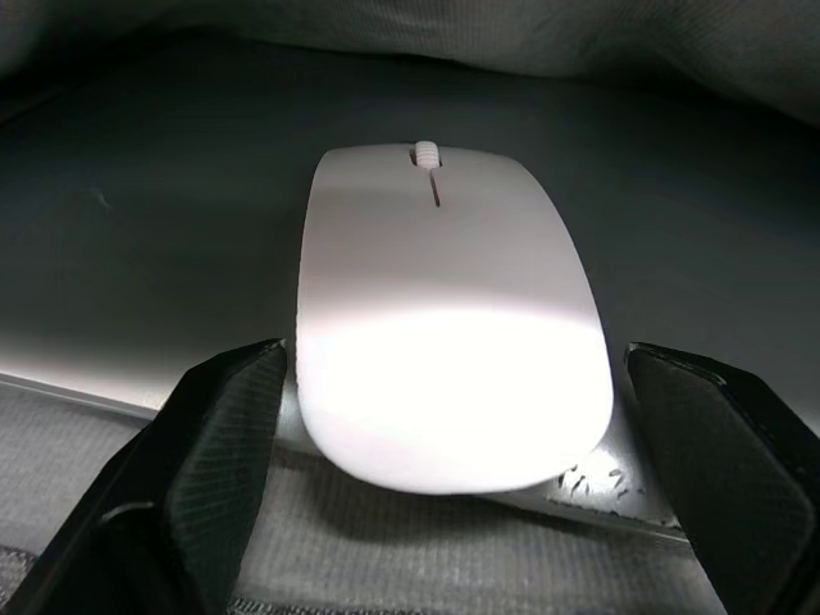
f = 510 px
From this photo, how wide is the mouse?
a) 0.06 metres
b) 0.03 metres
Answer: a
At what distance from the camera does the mouse appear?
a) 0.16 metres
b) 0.09 metres
c) 0.58 metres
d) 0.31 metres
Answer: b
